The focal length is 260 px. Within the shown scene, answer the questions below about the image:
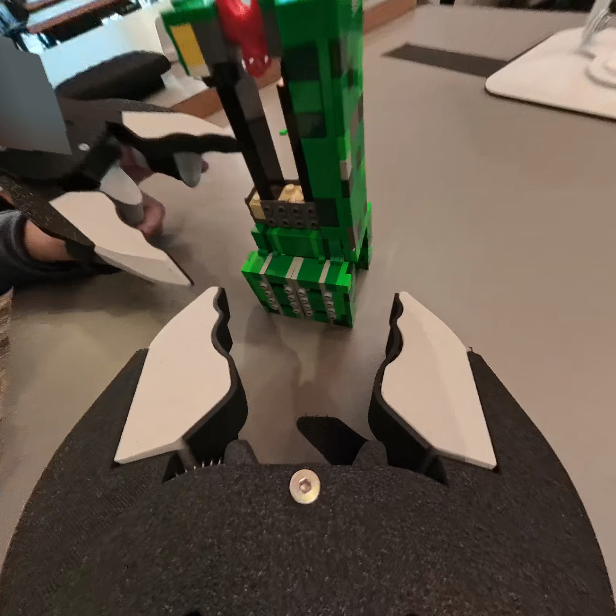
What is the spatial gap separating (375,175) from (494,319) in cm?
17.2

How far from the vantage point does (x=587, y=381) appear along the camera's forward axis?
5.19 inches

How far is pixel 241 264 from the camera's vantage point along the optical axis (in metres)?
0.226

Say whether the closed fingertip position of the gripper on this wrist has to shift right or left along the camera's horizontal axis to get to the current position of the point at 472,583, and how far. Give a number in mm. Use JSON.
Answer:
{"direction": "right", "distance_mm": 25}

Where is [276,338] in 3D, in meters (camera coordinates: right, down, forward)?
(-0.022, 0.022, 0.182)

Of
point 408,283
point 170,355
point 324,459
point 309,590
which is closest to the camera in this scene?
point 309,590

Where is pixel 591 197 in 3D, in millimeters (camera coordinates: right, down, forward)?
(206, -80, 188)

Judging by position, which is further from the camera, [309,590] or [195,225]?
[195,225]

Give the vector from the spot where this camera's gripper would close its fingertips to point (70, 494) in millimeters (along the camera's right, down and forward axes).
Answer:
(-47, 47, -92)

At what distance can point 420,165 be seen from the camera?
0.245m

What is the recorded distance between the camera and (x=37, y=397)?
0.197 m

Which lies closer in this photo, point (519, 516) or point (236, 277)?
point (519, 516)

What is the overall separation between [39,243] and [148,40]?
81.5 centimetres

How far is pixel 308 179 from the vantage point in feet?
0.369

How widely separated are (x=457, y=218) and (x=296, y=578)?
9.14 inches

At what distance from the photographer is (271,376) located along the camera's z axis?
16.8 cm

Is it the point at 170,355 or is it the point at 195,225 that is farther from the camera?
the point at 195,225

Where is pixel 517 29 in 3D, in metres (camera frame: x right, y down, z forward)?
(0.283, -0.376, 0.349)

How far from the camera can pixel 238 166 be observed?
312 mm

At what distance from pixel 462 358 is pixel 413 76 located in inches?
16.54

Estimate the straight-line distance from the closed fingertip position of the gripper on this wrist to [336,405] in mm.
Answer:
69

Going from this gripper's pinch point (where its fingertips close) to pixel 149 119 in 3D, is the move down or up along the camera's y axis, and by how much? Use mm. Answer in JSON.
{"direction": "up", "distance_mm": 131}

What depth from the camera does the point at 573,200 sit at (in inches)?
7.48

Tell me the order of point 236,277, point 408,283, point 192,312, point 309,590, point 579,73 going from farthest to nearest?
point 579,73 > point 236,277 > point 408,283 > point 192,312 > point 309,590

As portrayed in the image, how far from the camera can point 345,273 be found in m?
0.139

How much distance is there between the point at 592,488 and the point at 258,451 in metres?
0.155

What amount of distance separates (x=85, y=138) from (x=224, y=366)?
0.658 ft
